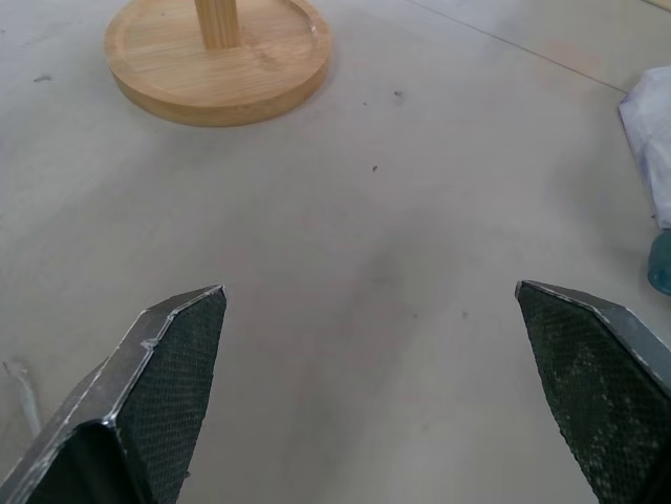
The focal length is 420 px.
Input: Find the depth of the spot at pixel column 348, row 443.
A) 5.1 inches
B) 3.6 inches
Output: A) 5.1 inches
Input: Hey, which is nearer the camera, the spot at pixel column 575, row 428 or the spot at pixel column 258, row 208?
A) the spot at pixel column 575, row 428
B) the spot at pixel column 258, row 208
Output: A) the spot at pixel column 575, row 428
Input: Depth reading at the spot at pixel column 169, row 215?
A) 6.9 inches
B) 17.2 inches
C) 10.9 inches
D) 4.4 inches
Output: A) 6.9 inches
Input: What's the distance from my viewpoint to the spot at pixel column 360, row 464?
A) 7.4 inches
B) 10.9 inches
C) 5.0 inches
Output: C) 5.0 inches
